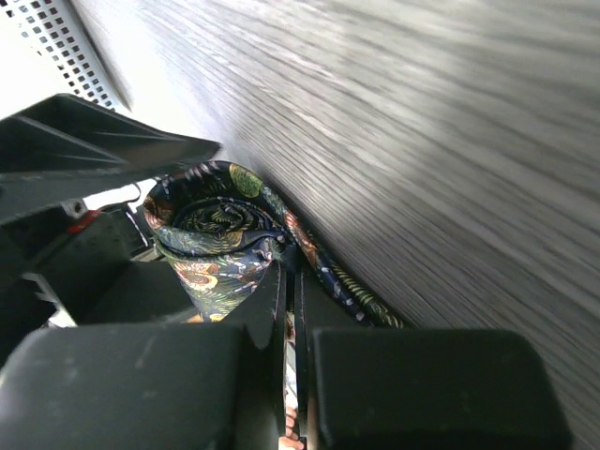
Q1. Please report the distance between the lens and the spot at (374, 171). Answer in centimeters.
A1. Approx. 8 cm

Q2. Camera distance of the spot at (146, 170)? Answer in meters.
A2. Approx. 0.14 m

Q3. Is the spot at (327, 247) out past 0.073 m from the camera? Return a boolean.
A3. True

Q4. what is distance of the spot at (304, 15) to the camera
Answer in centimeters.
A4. Approx. 7 cm

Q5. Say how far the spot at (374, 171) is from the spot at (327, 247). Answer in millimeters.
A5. Approx. 53 mm

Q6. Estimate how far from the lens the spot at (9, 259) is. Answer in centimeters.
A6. Approx. 16 cm

